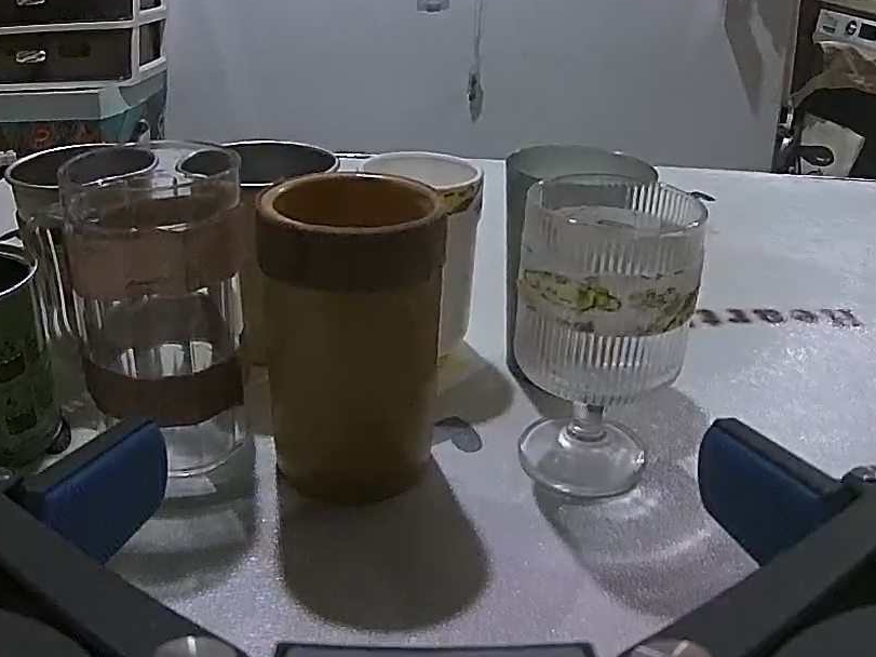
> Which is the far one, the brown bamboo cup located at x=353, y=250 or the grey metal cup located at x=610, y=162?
the grey metal cup
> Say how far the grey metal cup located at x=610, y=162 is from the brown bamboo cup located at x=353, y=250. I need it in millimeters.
186 mm
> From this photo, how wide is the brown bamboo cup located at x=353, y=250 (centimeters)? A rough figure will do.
6 cm
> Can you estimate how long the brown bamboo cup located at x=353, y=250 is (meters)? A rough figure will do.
0.13 m
